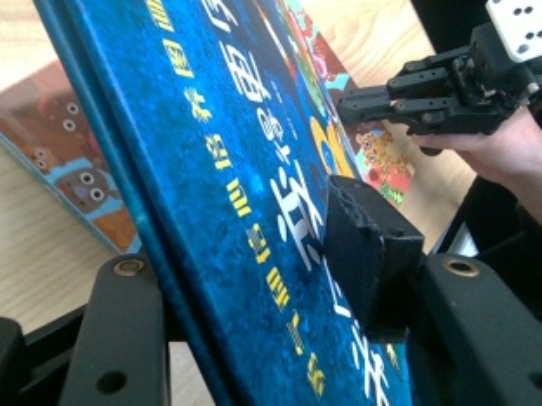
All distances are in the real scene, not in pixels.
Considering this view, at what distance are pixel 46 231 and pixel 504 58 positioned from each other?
31.6 centimetres

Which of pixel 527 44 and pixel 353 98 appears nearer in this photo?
pixel 527 44

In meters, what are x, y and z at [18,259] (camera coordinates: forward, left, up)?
(0.177, 0.127, -0.028)

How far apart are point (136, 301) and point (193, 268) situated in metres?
0.012

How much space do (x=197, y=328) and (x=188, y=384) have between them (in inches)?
7.06

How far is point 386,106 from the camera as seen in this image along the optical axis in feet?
1.048

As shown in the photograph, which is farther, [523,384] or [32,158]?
[32,158]

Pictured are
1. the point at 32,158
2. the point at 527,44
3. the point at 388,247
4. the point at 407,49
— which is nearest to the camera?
the point at 388,247

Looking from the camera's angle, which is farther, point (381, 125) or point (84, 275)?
point (381, 125)

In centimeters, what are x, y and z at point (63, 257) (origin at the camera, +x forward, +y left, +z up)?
(19.1, 11.1, -2.9)

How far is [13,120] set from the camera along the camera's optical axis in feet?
0.557

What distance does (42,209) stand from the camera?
0.619 feet

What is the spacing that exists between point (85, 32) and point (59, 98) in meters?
0.147

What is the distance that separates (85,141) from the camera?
19.0 cm

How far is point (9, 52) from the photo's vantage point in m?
0.193

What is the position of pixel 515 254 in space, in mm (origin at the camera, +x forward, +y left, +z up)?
(423, -255, -54)

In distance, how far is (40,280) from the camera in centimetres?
18.2

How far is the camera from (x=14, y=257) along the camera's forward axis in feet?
0.579

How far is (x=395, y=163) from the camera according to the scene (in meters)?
0.379

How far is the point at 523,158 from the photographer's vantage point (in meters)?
0.335

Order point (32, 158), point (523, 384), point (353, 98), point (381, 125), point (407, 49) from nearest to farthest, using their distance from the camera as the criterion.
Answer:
point (523, 384) < point (32, 158) < point (353, 98) < point (381, 125) < point (407, 49)

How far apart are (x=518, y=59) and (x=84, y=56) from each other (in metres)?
0.286

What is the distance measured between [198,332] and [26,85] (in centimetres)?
17.5
